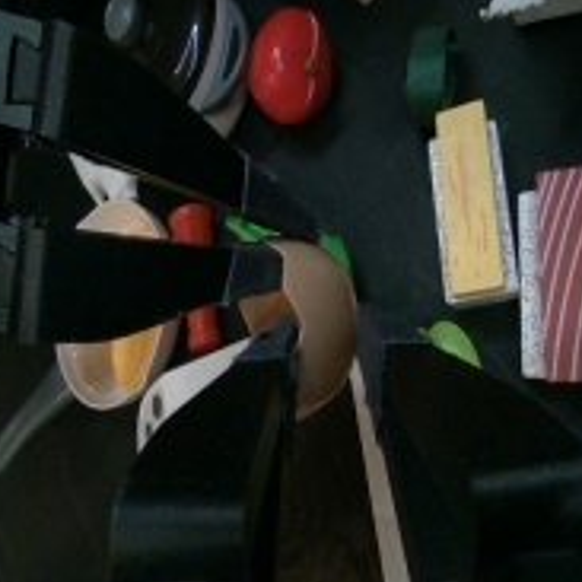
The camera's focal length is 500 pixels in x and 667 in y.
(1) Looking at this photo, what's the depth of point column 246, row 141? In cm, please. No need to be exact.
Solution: 35 cm
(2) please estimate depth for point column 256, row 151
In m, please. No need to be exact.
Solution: 0.35 m
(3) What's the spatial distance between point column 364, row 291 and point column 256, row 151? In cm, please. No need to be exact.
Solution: 11 cm
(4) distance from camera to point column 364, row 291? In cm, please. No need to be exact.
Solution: 30 cm
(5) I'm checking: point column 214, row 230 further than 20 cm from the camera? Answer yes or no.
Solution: yes
